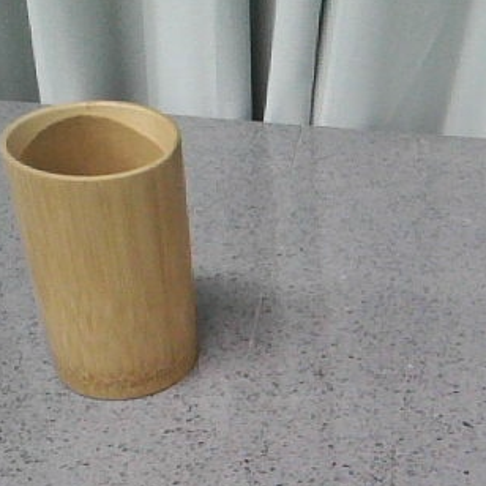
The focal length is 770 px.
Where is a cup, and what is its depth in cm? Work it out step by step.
Location: (82, 160)
Opposite edges: (80, 103), (151, 391)
Span in pixels = sqrt((151 - 80)^2 + (391 - 103)^2) = 297 px
True span: about 14.7 cm
Distance from the camera = focal length * true span / span in pixels = 770 * 14.7 / 297 = 38.1 cm
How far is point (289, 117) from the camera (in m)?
0.686
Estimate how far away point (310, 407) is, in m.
0.410
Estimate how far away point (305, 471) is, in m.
0.376
